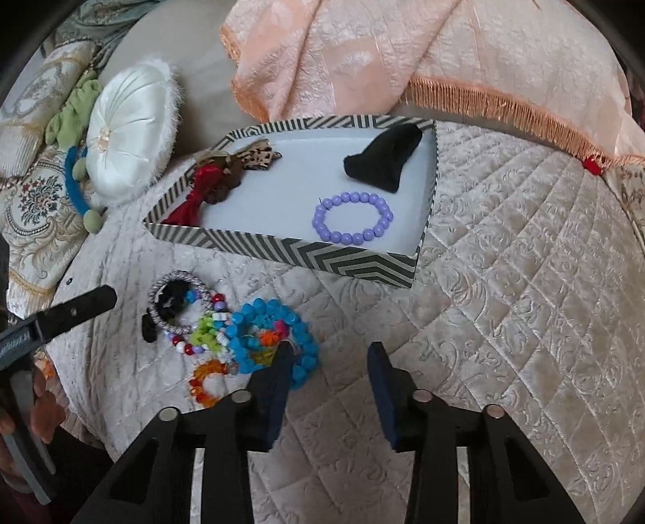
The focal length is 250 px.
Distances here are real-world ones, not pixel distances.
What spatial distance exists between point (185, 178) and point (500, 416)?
41.0 cm

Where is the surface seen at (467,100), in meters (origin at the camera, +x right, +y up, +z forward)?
(0.213, 0.278, 0.248)

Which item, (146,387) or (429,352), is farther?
(146,387)

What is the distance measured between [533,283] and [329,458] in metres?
0.189

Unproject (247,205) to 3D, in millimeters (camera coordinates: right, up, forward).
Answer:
(-87, 91, 261)

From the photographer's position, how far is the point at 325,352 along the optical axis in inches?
6.14

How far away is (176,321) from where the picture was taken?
7.72 inches

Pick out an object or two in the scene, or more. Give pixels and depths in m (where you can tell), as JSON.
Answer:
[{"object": "lilac beaded bracelet", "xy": [353, 218]}, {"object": "quilted beige velvet bedspread", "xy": [503, 282], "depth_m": 0.151}]

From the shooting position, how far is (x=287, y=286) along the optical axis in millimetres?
192

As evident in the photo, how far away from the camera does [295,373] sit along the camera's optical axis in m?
0.138

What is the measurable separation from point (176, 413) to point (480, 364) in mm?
158

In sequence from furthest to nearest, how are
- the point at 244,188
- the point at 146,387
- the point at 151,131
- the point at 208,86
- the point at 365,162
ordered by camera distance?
the point at 208,86 → the point at 151,131 → the point at 244,188 → the point at 365,162 → the point at 146,387

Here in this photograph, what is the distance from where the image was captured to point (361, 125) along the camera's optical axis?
279 mm

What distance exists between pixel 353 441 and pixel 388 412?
63mm

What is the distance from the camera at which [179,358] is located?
17.4 centimetres

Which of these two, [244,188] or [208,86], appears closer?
[244,188]

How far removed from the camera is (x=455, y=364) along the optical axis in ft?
0.431

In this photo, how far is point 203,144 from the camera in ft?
1.637
